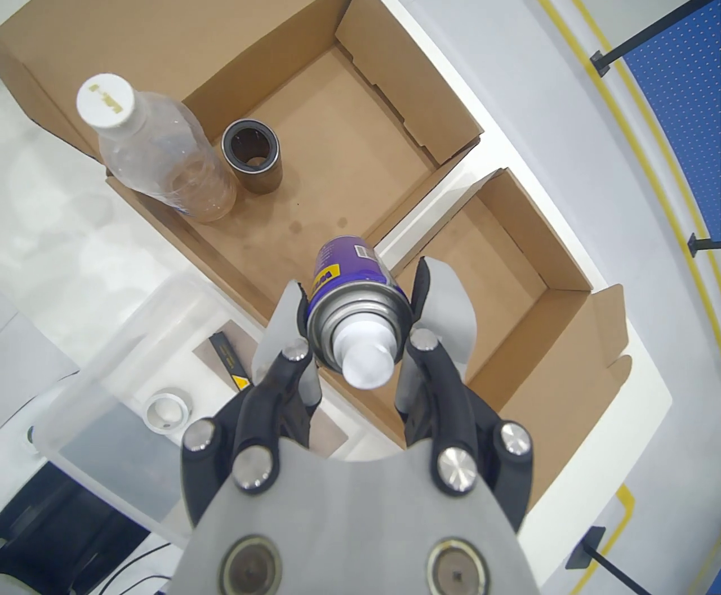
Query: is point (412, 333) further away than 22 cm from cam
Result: No
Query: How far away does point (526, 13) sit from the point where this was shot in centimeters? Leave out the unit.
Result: 136.3
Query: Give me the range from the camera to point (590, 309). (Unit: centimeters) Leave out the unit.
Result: 36.1
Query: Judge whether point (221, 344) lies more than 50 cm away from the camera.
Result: No
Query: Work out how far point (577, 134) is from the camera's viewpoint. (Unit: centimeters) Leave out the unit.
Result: 145.5
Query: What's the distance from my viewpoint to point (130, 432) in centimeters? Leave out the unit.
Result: 27.3
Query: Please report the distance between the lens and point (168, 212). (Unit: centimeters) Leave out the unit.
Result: 27.9
